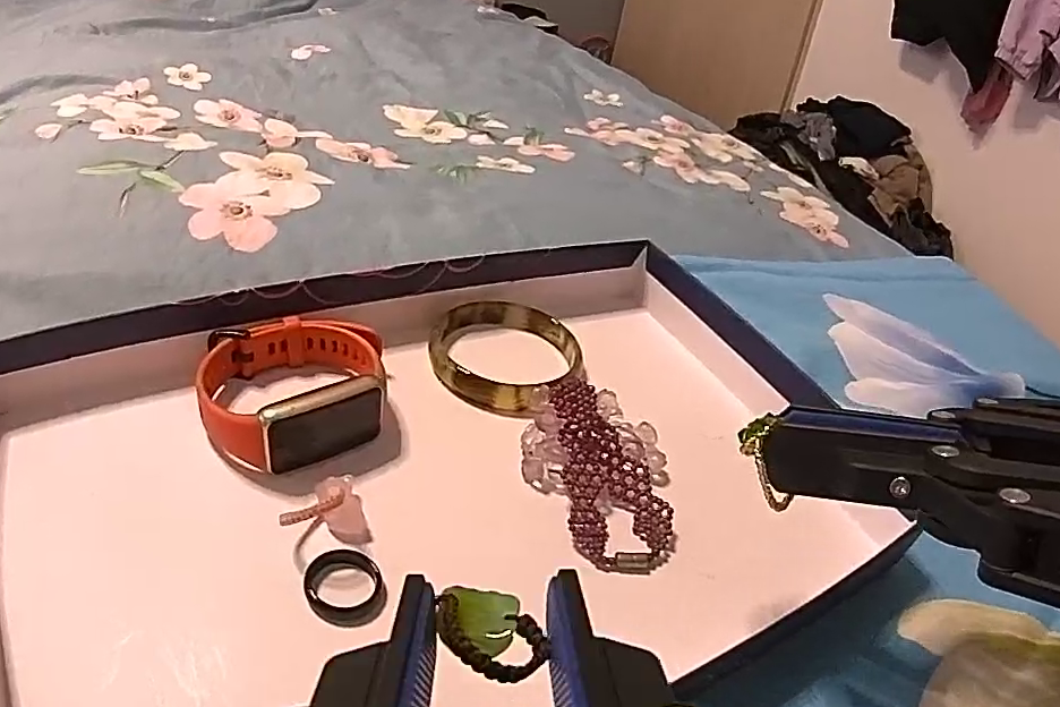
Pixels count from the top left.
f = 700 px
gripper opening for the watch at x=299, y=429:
61 mm
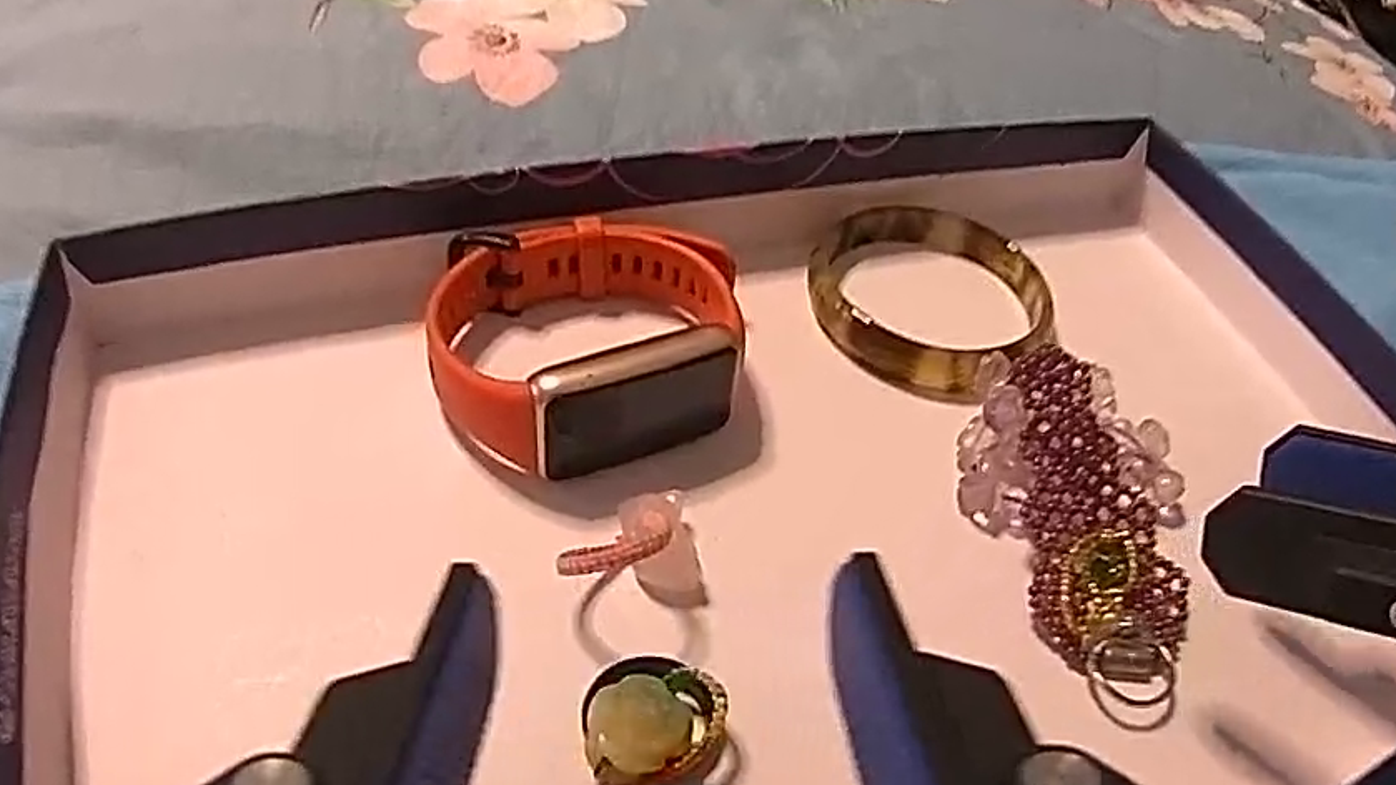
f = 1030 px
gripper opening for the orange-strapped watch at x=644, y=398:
61 mm
